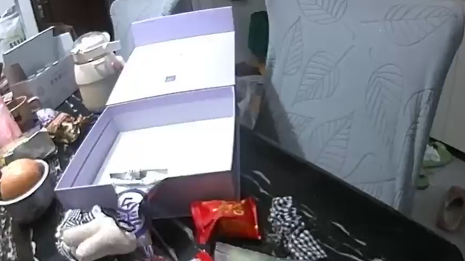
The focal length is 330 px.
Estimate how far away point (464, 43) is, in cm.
118.9
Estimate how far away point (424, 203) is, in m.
1.317
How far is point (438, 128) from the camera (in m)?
1.521
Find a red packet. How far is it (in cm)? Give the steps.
Location: (236, 219)
Endpoints: (194, 223), (257, 218)
Span in the image = sqrt((257 - 194)^2 + (223 - 218)^2) = 63 px
Actual span ≈ 6.5 cm
Depth = focal length * actual span / span in the image = 330 * 6.5 / 63 = 34.0 cm
